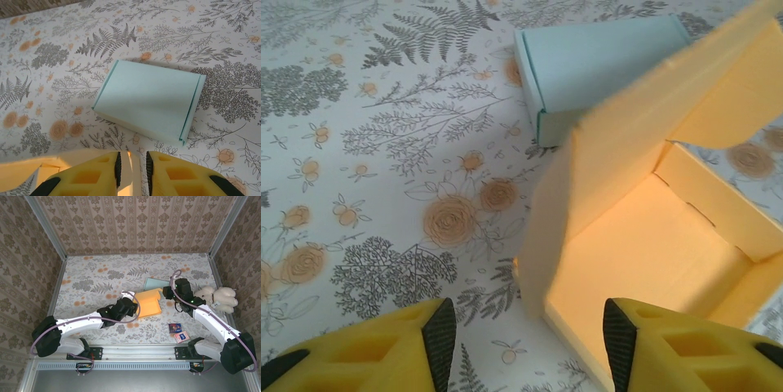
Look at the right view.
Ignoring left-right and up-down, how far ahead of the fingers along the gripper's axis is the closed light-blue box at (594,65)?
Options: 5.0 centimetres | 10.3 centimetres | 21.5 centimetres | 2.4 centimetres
21.5 centimetres
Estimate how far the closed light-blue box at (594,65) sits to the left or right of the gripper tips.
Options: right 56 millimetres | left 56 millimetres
right 56 millimetres
